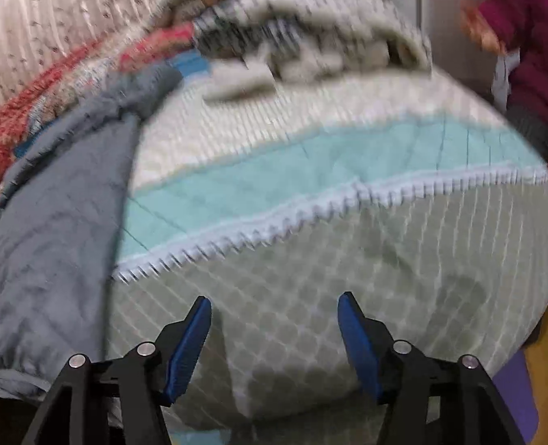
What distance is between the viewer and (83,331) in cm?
11.3

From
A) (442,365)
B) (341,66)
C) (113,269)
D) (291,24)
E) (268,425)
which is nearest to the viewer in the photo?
(442,365)

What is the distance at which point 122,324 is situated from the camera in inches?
4.86

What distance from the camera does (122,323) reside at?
0.406 feet

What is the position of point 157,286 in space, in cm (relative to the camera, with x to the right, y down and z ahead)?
(-7.0, 3.8, 13.6)

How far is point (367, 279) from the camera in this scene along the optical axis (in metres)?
0.112

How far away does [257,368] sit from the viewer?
3.94 inches

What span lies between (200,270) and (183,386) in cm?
7.6

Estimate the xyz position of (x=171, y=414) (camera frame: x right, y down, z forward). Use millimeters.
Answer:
(-53, 98, 92)

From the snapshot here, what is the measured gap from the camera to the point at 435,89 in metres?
0.225

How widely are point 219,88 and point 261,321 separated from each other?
0.269 meters

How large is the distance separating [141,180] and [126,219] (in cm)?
4.5

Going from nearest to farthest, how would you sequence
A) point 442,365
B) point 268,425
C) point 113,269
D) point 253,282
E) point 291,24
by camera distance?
point 442,365 → point 268,425 → point 253,282 → point 113,269 → point 291,24

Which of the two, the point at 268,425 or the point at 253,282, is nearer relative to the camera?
the point at 268,425

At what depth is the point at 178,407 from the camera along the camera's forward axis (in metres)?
0.094

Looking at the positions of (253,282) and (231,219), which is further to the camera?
(231,219)

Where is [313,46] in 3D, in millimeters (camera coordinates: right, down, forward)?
(48, -216, 247)

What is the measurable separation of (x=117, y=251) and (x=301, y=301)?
0.140 meters

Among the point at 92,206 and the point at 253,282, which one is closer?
the point at 253,282

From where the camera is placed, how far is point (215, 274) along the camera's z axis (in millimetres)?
133

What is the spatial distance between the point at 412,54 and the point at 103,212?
44.6 cm

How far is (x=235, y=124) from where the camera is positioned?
233mm

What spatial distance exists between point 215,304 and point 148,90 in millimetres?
351
